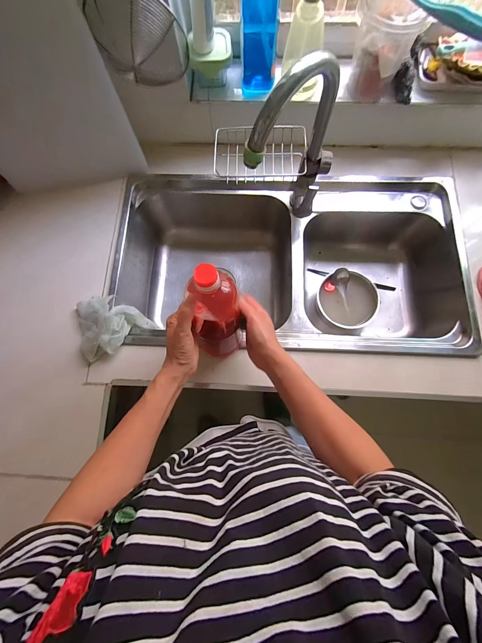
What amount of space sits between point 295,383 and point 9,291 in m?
0.705

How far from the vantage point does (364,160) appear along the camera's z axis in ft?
2.370

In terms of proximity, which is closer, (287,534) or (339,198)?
(287,534)

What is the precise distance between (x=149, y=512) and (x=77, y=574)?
52 mm

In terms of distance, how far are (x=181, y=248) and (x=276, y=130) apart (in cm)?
40.6

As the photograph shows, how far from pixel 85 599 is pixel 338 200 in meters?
0.818

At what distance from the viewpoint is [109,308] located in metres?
0.589

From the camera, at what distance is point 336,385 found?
0.585 metres

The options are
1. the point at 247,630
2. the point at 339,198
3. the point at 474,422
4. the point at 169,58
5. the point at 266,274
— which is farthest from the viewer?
the point at 474,422

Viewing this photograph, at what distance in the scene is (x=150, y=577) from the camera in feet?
0.630

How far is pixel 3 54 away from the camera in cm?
54.6

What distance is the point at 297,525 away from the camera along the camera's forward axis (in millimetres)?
218

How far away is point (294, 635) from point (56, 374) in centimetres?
77.1

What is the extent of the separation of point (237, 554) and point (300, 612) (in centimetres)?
5.0

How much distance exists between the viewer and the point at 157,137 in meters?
0.662

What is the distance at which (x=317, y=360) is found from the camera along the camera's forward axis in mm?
584

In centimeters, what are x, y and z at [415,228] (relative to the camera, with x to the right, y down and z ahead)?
(42.9, -23.1, 68.0)

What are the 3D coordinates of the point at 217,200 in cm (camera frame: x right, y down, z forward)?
(-6.5, -33.9, 77.3)

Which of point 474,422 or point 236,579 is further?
point 474,422

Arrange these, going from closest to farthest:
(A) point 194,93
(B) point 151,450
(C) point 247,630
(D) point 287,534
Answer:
(C) point 247,630
(D) point 287,534
(B) point 151,450
(A) point 194,93

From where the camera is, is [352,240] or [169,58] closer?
[169,58]

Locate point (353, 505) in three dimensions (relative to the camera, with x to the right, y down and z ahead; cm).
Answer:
(9.8, 15.8, 24.9)

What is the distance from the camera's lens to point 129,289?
2.244 feet
